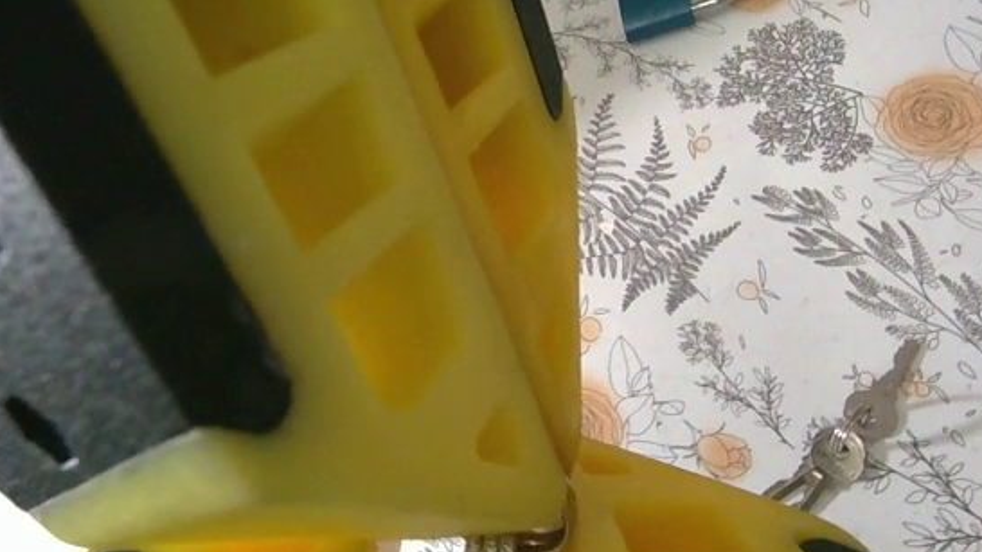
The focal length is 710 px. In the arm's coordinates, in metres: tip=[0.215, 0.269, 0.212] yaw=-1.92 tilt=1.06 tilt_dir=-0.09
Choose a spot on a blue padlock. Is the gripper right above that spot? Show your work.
Blue padlock: at (678, 0)
Spot straight below the gripper: (467, 466)
Error right in the image ≈ 0.040 m
Error up in the image ≈ 0.249 m
Image right, in the arm's axes = (cos(yaw), sin(yaw)) = (cos(-1.92), sin(-1.92)) = (-0.342, -0.940)
Image up, in the arm's axes = (-sin(yaw), cos(yaw)) = (0.940, -0.342)
Move = error right × image right + error up × image up = 0.040 × (-0.342, -0.940) + 0.249 × (0.940, -0.342) = (0.220, -0.123) m
Goal = tip + move = (0.215, 0.269) + (0.220, -0.123) = (0.435, 0.146) m
Length of the move = √(0.220² + (-0.123)²) = 0.252 m
Lined up (within 0.02 m)? 0.252 ≥ 0.02, so no
